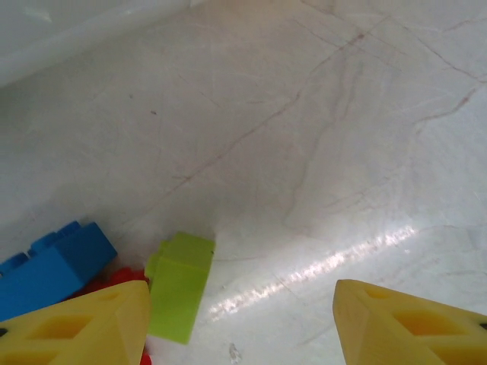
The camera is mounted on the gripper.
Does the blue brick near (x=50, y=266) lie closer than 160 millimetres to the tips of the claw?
Yes.

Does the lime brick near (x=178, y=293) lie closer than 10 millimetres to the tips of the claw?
No.

